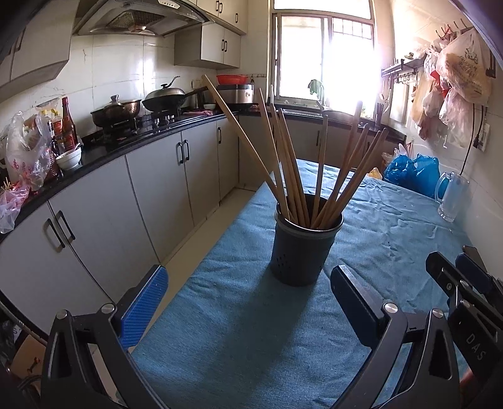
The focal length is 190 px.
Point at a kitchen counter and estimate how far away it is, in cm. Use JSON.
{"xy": [110, 150], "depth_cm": 61.6}
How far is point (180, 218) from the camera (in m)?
1.180
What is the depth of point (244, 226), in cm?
34.2
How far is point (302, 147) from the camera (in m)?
1.496
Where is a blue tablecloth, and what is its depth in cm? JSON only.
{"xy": [238, 330], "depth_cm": 18.8}
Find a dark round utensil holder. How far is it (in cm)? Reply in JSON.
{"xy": [303, 249], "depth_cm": 20.2}
